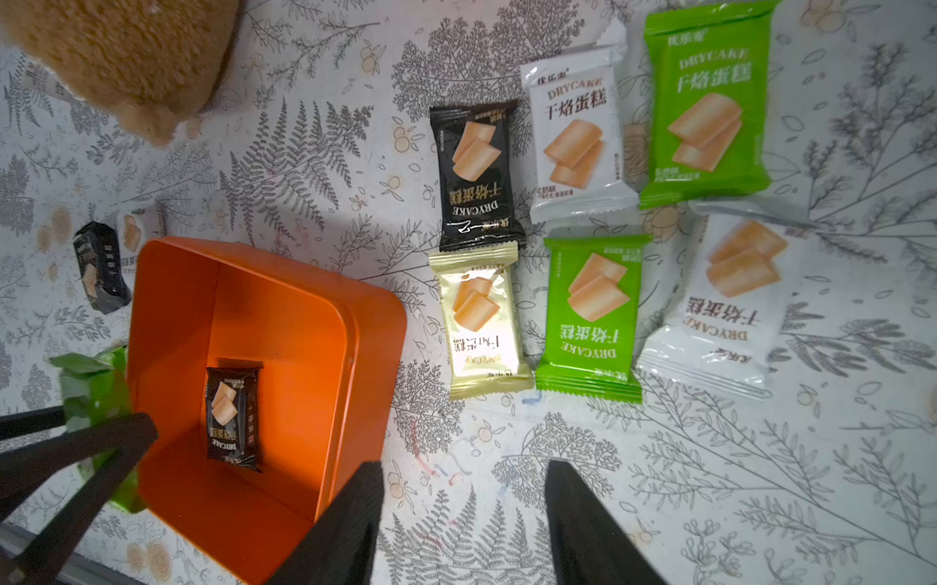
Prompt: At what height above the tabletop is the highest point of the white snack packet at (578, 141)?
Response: 1.7 cm

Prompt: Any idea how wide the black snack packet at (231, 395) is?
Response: 4.3 cm

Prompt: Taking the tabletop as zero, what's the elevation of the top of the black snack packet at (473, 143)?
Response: 1.6 cm

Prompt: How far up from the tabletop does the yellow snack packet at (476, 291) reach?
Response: 2.0 cm

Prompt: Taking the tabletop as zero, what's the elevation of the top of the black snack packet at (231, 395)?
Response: 1.9 cm

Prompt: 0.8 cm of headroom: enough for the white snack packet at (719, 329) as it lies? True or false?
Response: false

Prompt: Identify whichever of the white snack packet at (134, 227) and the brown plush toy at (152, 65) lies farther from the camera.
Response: the white snack packet

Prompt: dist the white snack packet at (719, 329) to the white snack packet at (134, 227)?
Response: 44.8 cm

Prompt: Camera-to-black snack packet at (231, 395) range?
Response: 26.1 cm

